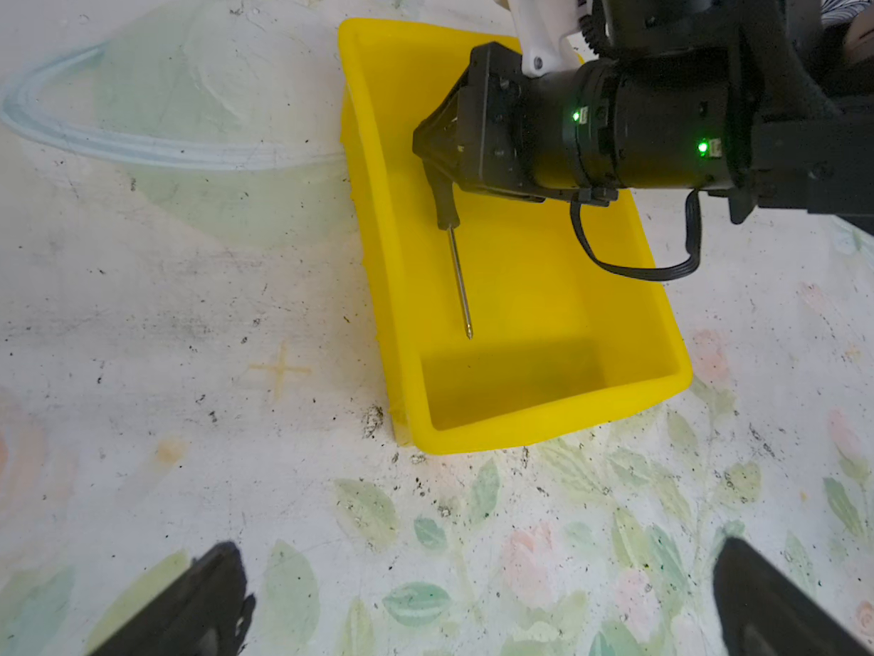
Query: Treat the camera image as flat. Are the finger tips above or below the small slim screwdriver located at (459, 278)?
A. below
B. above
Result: A
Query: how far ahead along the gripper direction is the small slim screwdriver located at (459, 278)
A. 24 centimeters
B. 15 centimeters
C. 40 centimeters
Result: A
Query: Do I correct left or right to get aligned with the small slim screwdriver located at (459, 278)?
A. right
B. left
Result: B
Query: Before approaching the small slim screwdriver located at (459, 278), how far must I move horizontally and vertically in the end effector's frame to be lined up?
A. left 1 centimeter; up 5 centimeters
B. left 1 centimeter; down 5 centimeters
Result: B
